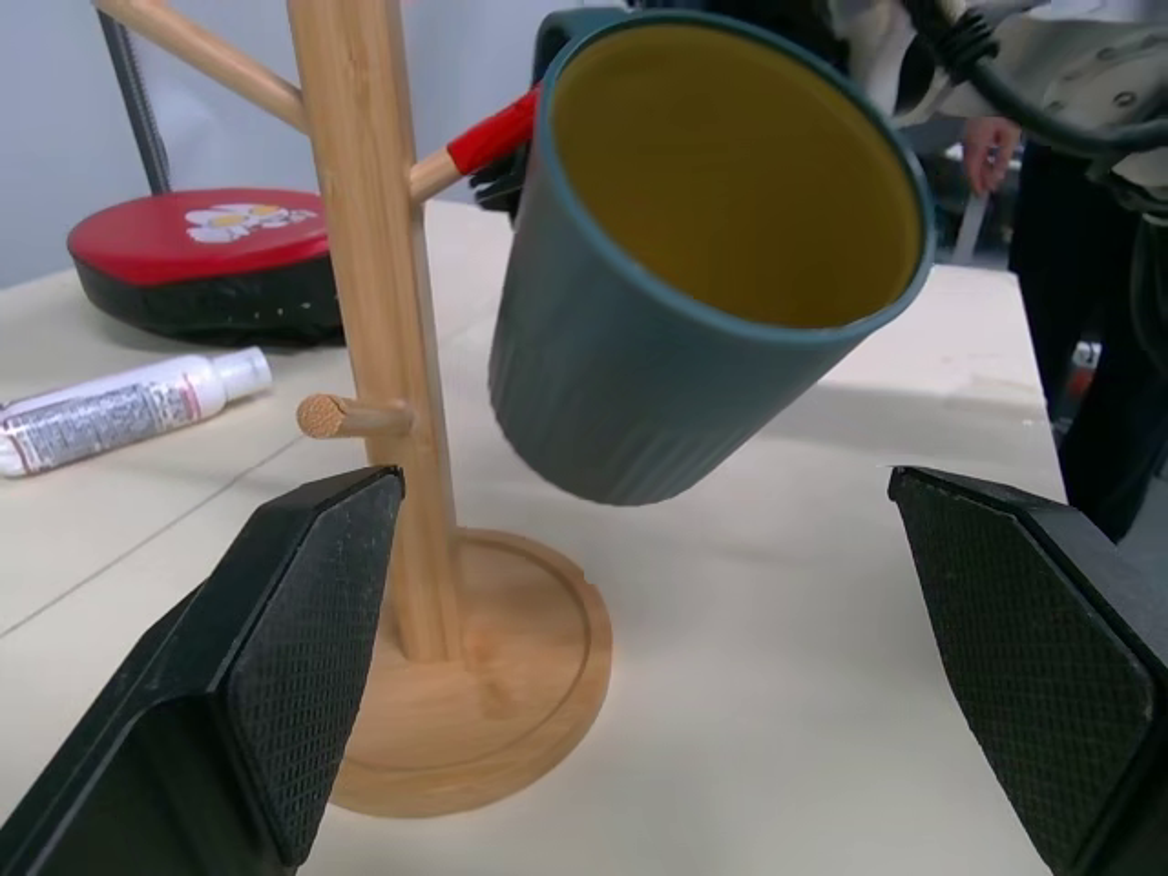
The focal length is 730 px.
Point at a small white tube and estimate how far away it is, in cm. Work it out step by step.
Position in the image: (50, 429)
Edge pixels: (122, 374), (140, 441)
Apparent size = √((140 − 122)² + (441 − 374)²) = 69 px
Actual size ≈ 3.6 cm
Depth = focal length × actual size / apparent size = 730 × 3.6 / 69 = 38.1 cm
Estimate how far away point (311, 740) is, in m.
0.069
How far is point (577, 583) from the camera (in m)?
0.279
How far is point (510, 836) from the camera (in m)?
0.206
